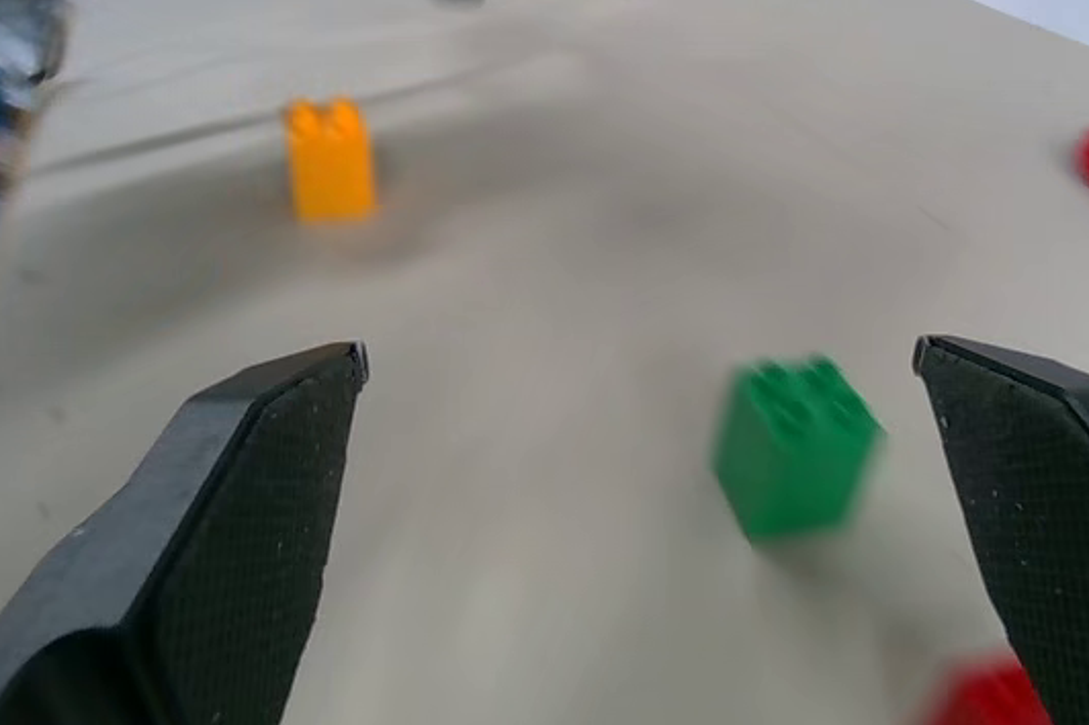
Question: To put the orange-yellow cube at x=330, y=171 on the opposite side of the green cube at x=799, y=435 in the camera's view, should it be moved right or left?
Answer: right

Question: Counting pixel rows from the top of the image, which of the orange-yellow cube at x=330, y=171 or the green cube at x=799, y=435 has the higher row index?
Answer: the green cube

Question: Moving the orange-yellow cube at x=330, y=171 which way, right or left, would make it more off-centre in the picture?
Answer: left

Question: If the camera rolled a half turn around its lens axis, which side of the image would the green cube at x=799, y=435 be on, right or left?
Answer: left

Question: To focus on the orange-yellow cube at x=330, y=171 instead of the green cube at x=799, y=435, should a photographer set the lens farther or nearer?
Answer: farther

